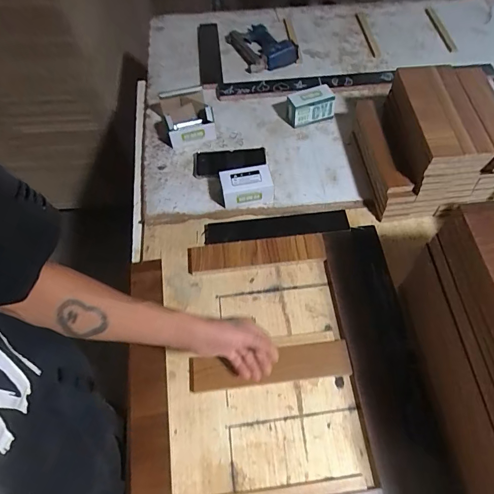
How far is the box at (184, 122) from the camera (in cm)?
87.7
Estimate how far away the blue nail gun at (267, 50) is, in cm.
104.7
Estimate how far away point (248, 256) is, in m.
0.729
